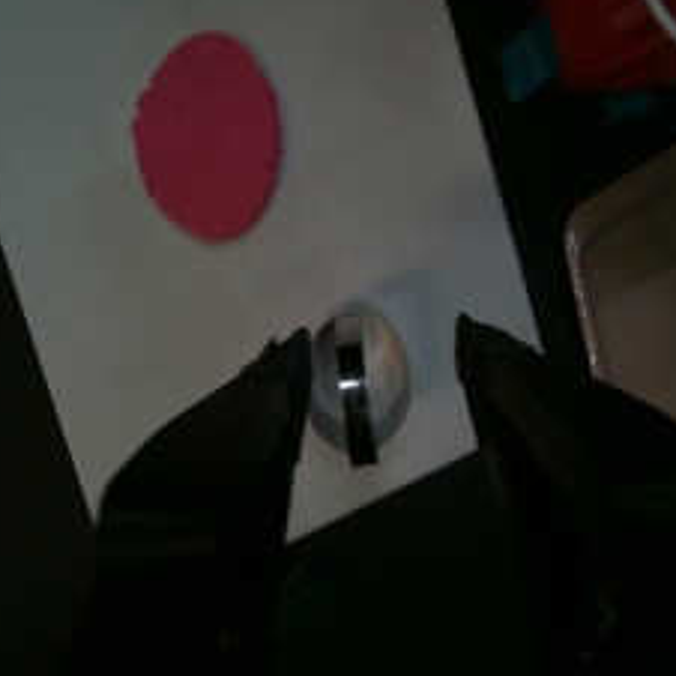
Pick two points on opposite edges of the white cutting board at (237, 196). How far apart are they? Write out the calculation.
True span ≈ 28.6 cm
Opposite edges: (11, 261), (480, 128)
Apparent span = √((480 - 11)² + (261 - 128)²) = 487 px
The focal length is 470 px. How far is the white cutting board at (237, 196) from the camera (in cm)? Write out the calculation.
Depth = focal length × true span / apparent span = 470 × 28.6 / 487 = 27.6 cm
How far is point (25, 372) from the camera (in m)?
0.282
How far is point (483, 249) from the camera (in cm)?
27.4
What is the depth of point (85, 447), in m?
0.280
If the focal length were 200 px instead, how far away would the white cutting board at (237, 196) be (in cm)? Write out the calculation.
Depth = focal length × true span / apparent span = 200 × 28.6 / 487 = 11.7 cm
